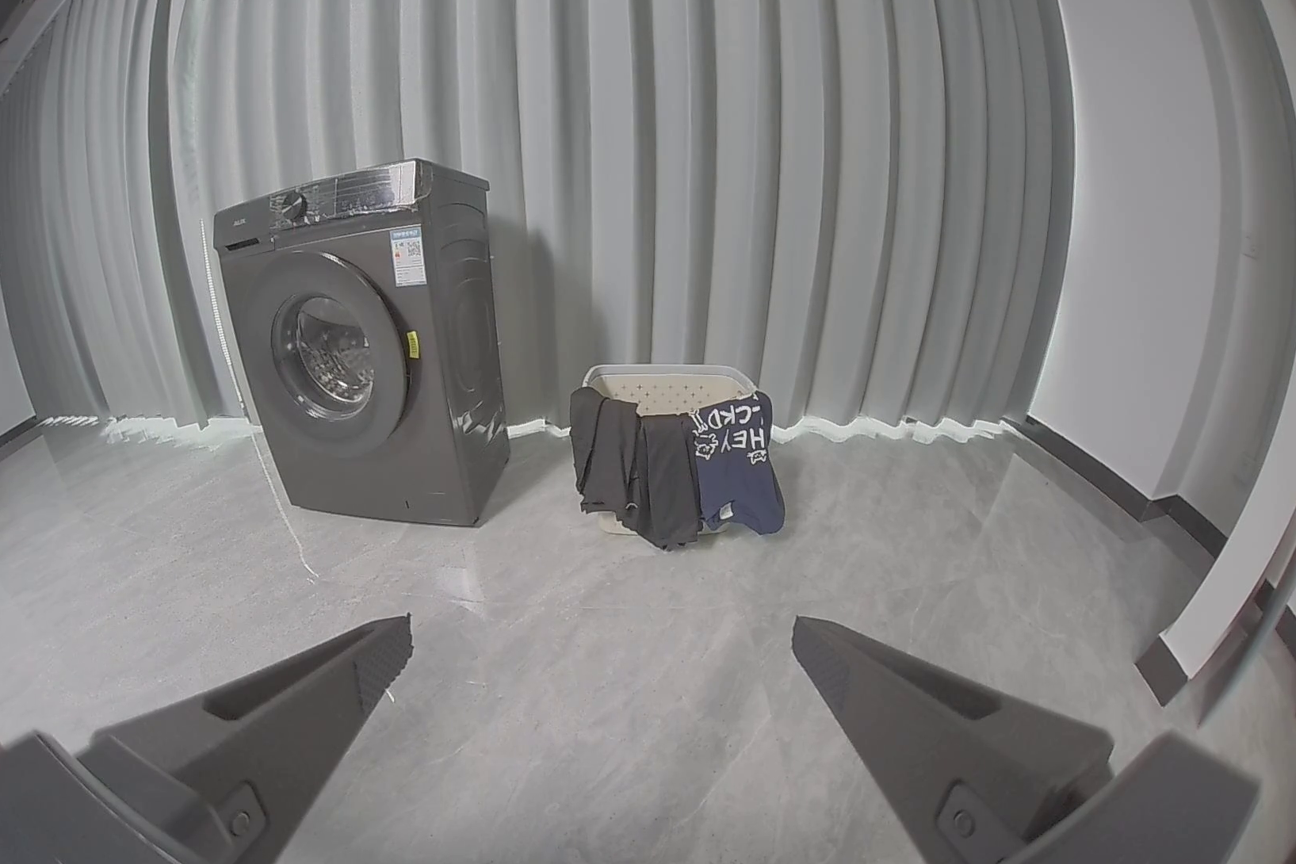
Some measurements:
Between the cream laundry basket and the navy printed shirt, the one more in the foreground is the navy printed shirt.
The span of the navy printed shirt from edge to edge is 6in.
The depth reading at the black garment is 32in.
